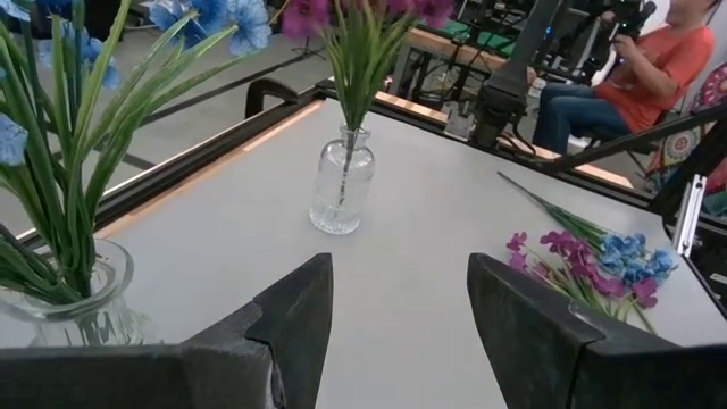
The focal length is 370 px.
If the purple flower at (518, 239) should be pushed away from the blue bloom at (14, 134), do the fingers go on its left or right side in the camera image?
Answer: left
If a divider were set up midway between the vase at (347, 165) and the blue bloom at (14, 134), which compartment would the vase at (347, 165) end up in, from the camera's view: right or left?
Answer: right
Would taping a card over the left half of the image leave the purple flower at (518, 239) mostly uncovered?
Answer: yes
